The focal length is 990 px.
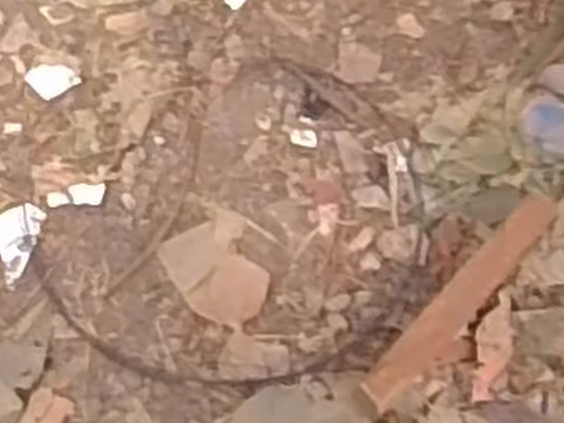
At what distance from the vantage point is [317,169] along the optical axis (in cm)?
105.6

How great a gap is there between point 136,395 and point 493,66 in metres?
0.528

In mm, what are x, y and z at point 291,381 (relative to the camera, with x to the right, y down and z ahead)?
(9, 163, 944)

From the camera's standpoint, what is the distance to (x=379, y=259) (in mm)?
1007

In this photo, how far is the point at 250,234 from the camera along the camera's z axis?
101.5cm

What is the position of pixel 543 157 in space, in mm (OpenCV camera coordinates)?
(269, -53, 1071)

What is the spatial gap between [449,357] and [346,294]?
0.117 metres

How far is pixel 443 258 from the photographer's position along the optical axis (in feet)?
3.283

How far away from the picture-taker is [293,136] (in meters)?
1.077

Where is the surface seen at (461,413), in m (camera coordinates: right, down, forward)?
(0.169, 0.191, 0.942)

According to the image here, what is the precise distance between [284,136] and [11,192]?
0.964ft

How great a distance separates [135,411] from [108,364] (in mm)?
54

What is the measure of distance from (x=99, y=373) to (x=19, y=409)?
83 mm

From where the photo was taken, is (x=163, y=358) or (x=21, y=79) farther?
(x=21, y=79)

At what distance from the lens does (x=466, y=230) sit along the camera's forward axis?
1.022 meters

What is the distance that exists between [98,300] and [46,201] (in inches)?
4.82

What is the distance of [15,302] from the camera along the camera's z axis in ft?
3.087

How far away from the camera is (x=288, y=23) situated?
1143mm

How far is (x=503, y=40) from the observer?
3.721 feet

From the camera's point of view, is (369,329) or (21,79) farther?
(21,79)
